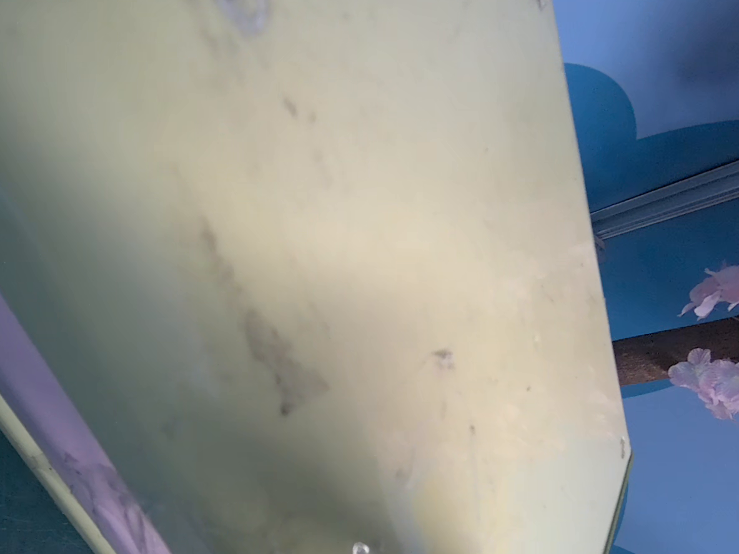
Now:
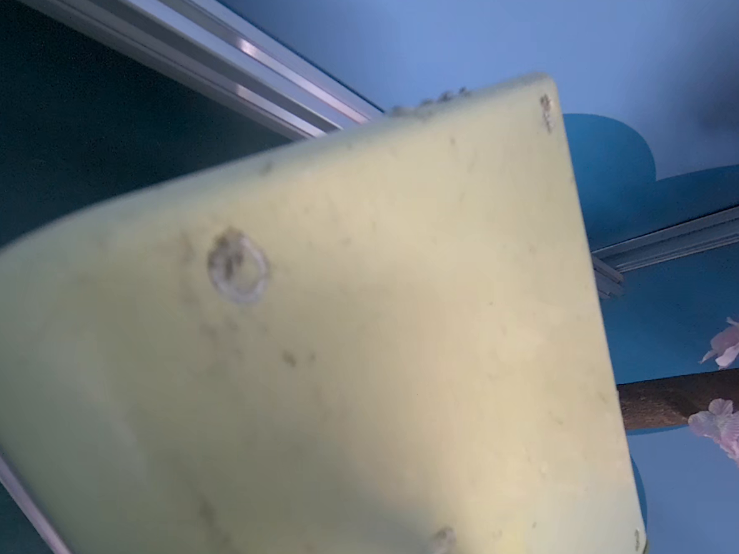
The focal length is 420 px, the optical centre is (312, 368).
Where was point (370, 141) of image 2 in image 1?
out of view
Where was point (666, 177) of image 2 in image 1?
[646, 136]
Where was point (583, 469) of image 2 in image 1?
[575, 361]
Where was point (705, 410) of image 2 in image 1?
[684, 360]
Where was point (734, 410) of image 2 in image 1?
[711, 359]
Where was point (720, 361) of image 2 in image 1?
[698, 311]
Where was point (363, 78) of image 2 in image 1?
hidden
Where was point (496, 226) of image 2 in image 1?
[494, 79]
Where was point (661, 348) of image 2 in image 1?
[641, 312]
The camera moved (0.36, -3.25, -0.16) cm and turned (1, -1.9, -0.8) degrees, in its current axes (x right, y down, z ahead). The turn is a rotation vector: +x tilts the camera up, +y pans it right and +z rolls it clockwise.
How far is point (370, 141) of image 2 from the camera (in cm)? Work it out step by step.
Same point in image 1: out of view, so can't triangulate
Depth by eye: about 7.6 cm
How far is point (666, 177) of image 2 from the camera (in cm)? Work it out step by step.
Same point in image 1: (646, 136)
Lens distortion: small, but non-square pixels can throw off triangulation
Depth by eye: about 45.9 cm
